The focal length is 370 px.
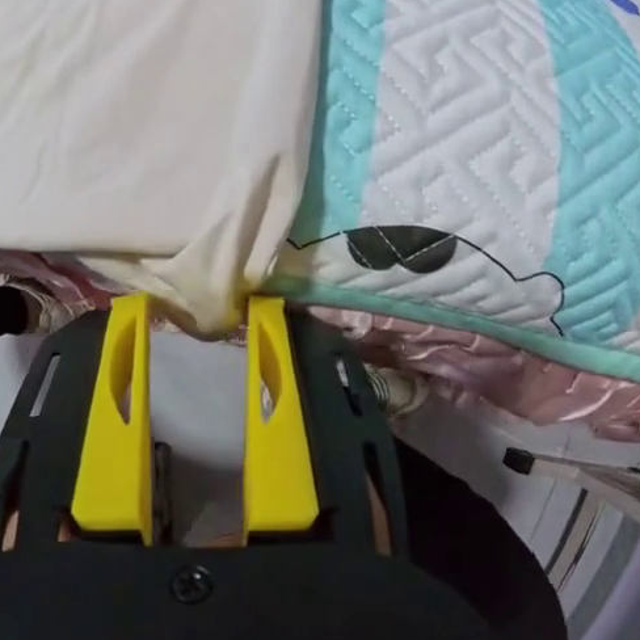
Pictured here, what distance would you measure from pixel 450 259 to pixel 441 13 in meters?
0.105

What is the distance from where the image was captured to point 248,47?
13.0 centimetres

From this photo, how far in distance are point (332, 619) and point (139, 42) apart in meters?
0.213

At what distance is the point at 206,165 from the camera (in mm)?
145

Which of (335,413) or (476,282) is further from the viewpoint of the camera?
(476,282)

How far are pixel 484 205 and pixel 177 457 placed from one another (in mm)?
808

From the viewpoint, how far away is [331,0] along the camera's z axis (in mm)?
125

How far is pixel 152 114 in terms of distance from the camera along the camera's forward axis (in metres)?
0.141

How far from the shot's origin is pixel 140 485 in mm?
59

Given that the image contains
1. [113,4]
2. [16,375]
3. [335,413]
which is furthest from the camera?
[16,375]

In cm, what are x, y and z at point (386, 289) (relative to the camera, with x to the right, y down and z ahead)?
(2.8, -1.3, 16.0)

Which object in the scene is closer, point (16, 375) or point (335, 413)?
point (335, 413)

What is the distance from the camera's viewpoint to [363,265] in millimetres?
152

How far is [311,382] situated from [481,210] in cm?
9.7

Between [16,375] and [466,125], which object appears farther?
[16,375]

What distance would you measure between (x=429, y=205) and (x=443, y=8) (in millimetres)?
91

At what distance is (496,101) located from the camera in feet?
0.426

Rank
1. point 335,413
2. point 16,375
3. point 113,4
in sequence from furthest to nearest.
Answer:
point 16,375, point 113,4, point 335,413

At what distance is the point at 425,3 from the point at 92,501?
205mm

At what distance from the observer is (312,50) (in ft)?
0.407

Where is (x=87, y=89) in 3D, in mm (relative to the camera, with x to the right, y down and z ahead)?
(-108, -118, 138)

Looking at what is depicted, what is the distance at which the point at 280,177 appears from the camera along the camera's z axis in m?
0.132

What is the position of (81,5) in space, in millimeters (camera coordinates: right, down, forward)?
(-111, -171, 124)
